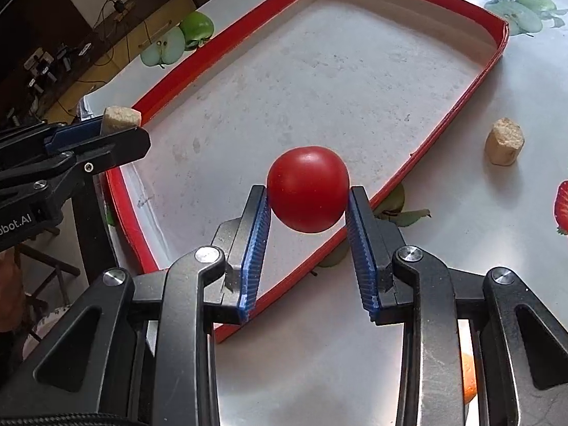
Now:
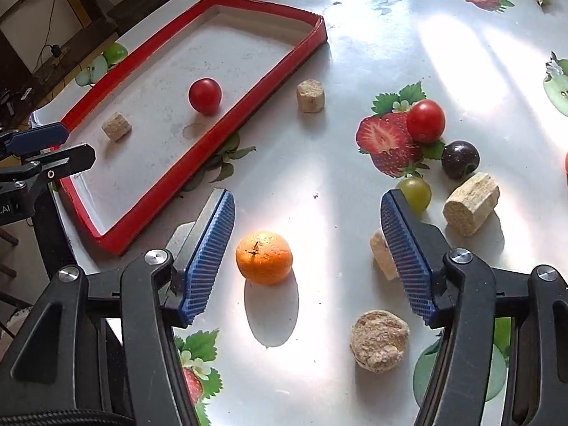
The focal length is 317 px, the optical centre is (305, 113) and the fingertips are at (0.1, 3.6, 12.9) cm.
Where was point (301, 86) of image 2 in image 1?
[497, 129]
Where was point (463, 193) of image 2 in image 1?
out of view
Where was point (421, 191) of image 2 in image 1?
out of view
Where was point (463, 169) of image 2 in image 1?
out of view
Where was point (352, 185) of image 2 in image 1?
[549, 278]
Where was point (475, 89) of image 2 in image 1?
out of view
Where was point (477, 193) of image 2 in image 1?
out of view
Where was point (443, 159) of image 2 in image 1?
out of view
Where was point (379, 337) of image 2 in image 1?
out of view
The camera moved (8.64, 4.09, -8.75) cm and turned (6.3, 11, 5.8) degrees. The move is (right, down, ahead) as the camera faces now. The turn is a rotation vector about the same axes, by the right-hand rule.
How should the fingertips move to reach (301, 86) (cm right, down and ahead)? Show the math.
In image 1: (497, 129)
Lens distortion: too large to triangulate
Estimated depth ~ 26.9 cm
Right of the camera = (x - centre x) * depth / focal length = (301 - 305) * 26.9 / 317 = -0.3 cm
Down from the camera = (y - centre y) * depth / focal length = (86 - 113) * 26.9 / 317 = -2.3 cm
From the fingertips = (right, down, depth) - fingertips = (-0.3, -2.3, 26.9) - (0.1, 3.6, 12.9) = (-0.4, -5.9, 14.0) cm
Between the fingers? no
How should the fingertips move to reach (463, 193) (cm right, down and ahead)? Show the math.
In image 1: out of view, so can't triangulate
Estimated depth ~ 17.3 cm
Right of the camera ~ 9.7 cm
Down from the camera ~ 4.9 cm
From the fingertips = (right, down, depth) - fingertips = (9.7, 4.9, 17.3) - (0.1, 3.6, 12.9) = (9.6, 1.3, 4.4) cm
Between the fingers? no
